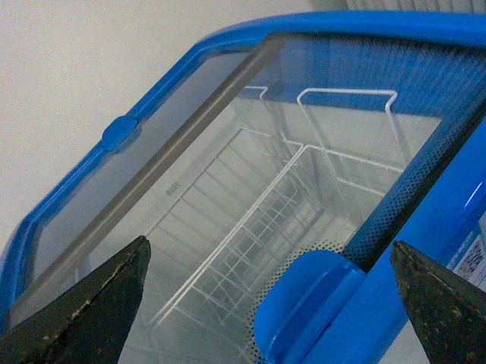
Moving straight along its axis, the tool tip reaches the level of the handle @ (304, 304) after three centimetres.
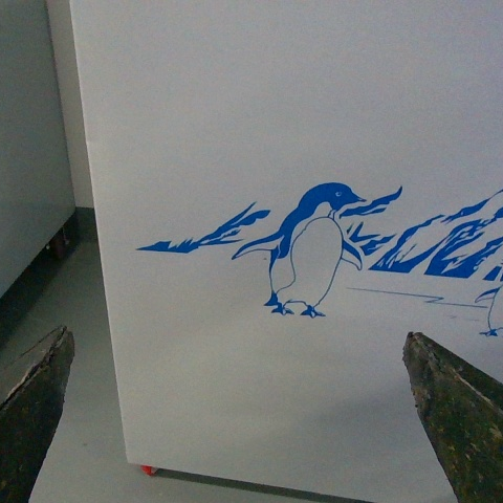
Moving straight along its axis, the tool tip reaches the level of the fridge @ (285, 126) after twenty-three centimetres.
